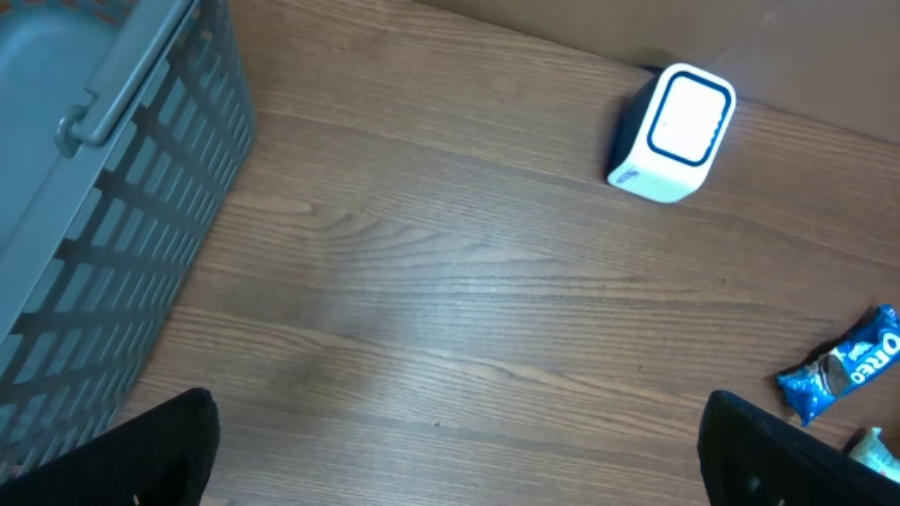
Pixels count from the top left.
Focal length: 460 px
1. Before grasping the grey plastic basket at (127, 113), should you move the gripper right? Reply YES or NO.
NO.
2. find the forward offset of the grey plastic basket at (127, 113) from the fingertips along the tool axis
It's 0.127 m.
